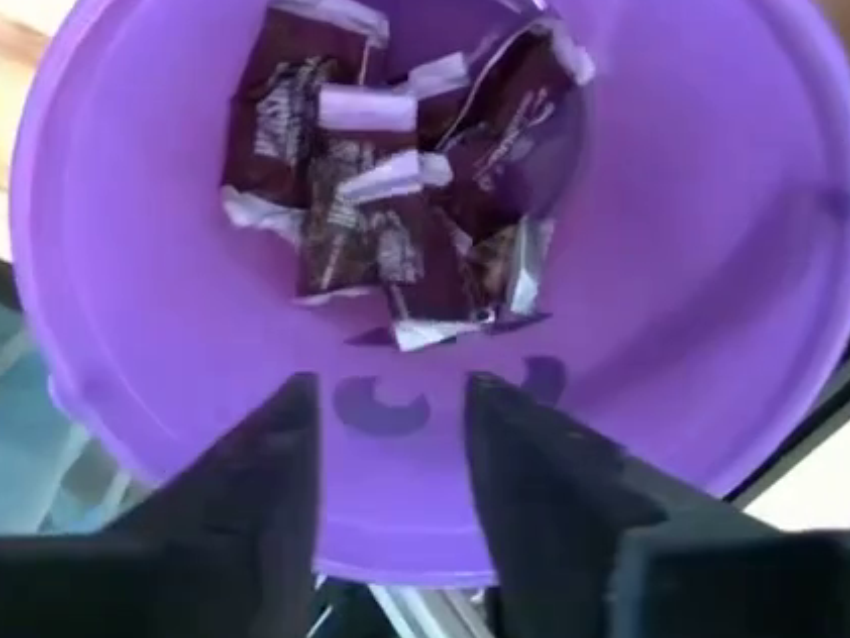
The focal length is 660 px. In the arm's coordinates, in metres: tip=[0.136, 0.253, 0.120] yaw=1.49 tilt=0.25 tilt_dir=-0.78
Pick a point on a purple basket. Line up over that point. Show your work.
Purple basket: pixel (128, 164)
Where the gripper would land: (430, 185)
Error right in the image ~ -0.065 m
Error up in the image ~ 0.020 m
Image right, in the arm's axes = (cos(yaw), sin(yaw)) = (cos(1.49), sin(1.49)) = (0.081, 0.997)
Image up, in the arm's axes = (-sin(yaw), cos(yaw)) = (-0.997, 0.081)
Move = error right * image right + error up * image up = -0.065 * (0.081, 0.997) + 0.020 * (-0.997, 0.081) = (-0.025, -0.063) m
New position = tip + move = (0.136, 0.253) + (-0.025, -0.063) = (0.111, 0.190) m
Distance to move = sqrt((-0.025)**2 + (-0.063)**2) = 0.068 m
Lined up before moving (within 0.02 m)? 0.068 >= 0.02, so no
